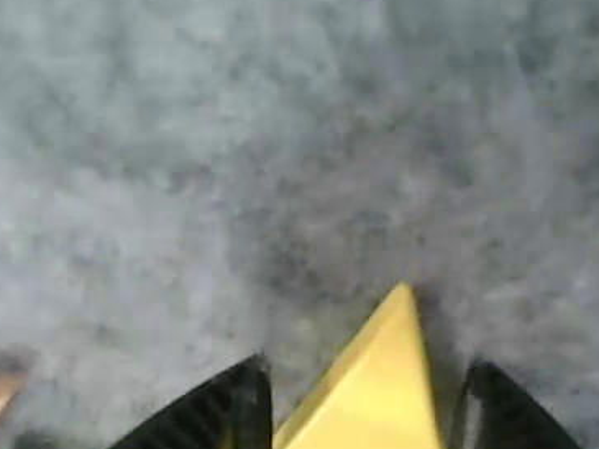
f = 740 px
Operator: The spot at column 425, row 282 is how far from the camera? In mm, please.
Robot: 112mm from the camera.
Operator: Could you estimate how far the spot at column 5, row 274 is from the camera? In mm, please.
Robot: Somewhere near 117mm.
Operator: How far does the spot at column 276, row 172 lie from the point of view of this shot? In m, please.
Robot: About 0.105m.
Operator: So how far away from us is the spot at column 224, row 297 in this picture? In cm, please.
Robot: Close to 11.6cm.
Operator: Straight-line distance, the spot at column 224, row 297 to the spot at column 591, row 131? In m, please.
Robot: 0.059m or so.
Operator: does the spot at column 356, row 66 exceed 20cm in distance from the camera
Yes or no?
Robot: No
